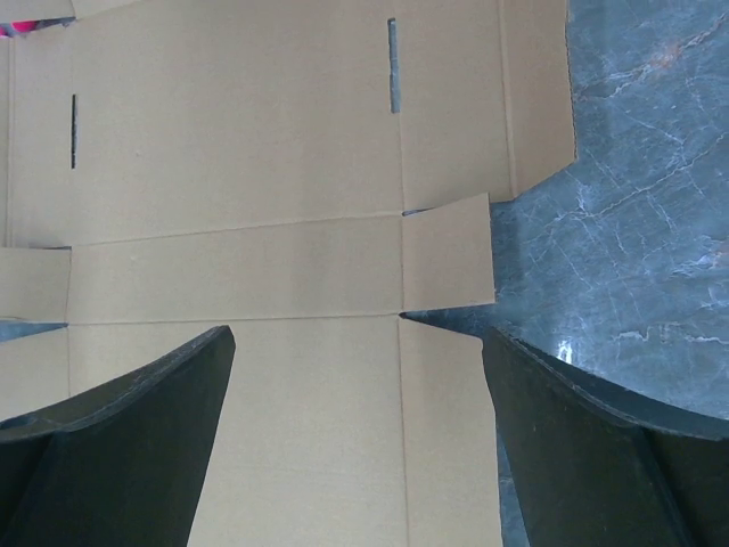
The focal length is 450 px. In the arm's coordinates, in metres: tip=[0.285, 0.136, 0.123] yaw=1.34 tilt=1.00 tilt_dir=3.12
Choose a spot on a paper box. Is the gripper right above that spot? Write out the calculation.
Paper box: at (285, 205)
Going straight down, the gripper lands at: (419, 330)
Offset right in the image ~ -0.085 m
Offset up in the image ~ 0.079 m
Image right, in the arm's axes = (cos(yaw), sin(yaw)) = (cos(1.34), sin(1.34)) = (0.229, 0.973)
Image up, in the arm's axes = (-sin(yaw), cos(yaw)) = (-0.973, 0.229)
Move = offset right * image right + offset up * image up = -0.085 * (0.229, 0.973) + 0.079 * (-0.973, 0.229) = (-0.096, -0.065) m
Target = tip + move = (0.285, 0.136) + (-0.096, -0.065) = (0.189, 0.071) m
Distance to move = sqrt((-0.096)**2 + (-0.065)**2) = 0.116 m
Lined up (within 0.02 m)? 0.116 >= 0.02, so no
